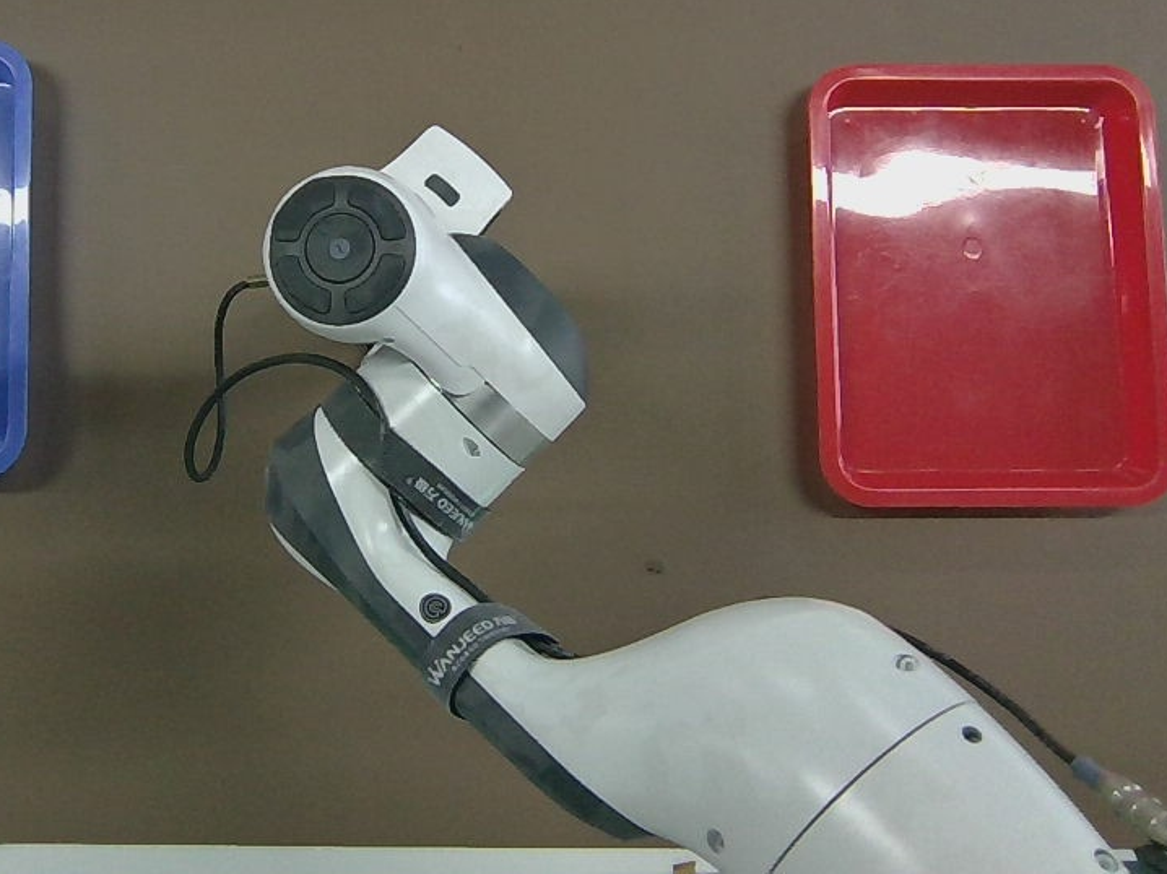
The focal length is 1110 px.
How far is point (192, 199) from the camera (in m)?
0.872
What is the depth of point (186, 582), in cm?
83.7
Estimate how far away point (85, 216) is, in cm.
87.0
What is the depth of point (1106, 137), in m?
0.865
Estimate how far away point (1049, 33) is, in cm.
88.1
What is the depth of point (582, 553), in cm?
83.9
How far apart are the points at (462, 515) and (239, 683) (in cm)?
37.0
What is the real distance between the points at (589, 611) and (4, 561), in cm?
44.1
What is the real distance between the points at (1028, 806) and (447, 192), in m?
0.403
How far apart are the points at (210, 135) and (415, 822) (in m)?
0.541
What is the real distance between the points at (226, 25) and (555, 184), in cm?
29.0
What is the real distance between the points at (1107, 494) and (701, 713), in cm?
56.7
